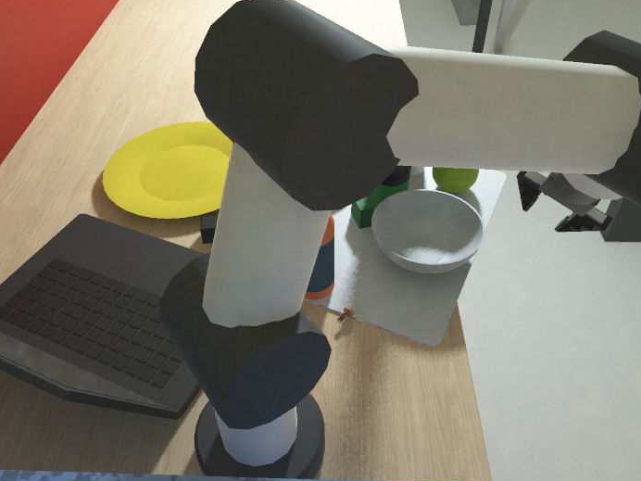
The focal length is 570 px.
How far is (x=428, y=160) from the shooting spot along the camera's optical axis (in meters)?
0.382

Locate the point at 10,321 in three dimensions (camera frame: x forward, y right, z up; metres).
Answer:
(0.718, -0.393, -0.102)

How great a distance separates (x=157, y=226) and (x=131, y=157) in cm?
18.3

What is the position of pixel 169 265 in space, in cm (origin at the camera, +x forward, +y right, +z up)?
(78.6, -20.9, -3.4)

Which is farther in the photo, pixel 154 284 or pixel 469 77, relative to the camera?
pixel 154 284

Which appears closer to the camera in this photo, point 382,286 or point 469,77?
point 469,77

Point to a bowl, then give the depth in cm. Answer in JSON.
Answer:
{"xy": [427, 230], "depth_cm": 83.9}

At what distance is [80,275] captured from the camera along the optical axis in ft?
2.536

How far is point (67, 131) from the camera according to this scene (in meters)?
1.061

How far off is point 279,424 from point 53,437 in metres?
0.275

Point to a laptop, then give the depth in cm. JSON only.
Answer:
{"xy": [85, 321], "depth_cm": 71.7}

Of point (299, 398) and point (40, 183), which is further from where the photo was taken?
point (40, 183)

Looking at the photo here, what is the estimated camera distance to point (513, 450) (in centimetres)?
159.6

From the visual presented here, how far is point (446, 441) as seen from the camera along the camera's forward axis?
61.6 cm

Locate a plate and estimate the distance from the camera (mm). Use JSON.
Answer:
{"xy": [169, 170], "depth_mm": 960}

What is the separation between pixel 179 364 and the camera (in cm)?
67.0

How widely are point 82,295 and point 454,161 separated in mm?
555

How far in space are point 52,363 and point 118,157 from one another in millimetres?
481

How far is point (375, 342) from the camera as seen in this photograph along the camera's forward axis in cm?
70.9

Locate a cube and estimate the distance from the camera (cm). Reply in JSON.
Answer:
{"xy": [365, 209], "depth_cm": 82.8}

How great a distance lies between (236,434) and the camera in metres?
0.524
